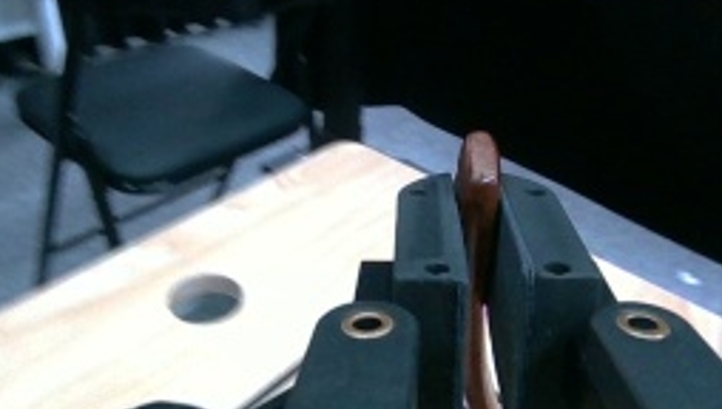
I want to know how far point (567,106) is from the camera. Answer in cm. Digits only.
130
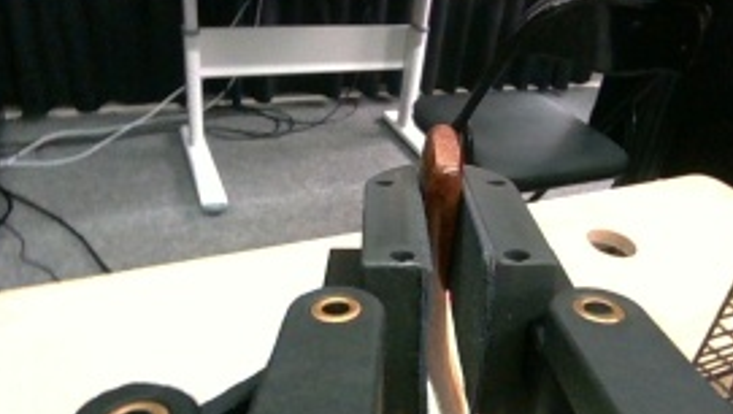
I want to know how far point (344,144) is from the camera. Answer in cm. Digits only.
202
